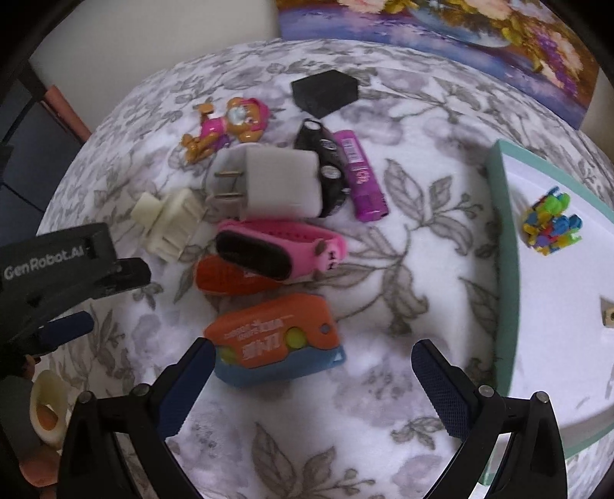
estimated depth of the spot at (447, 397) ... 69 millimetres
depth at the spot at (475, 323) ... 114 millimetres
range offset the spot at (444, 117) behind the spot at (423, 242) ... 26 millimetres
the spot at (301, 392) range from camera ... 117 millimetres
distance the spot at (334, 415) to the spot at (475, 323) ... 98 millimetres
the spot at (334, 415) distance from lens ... 111 millimetres
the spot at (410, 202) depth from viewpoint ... 142 millimetres
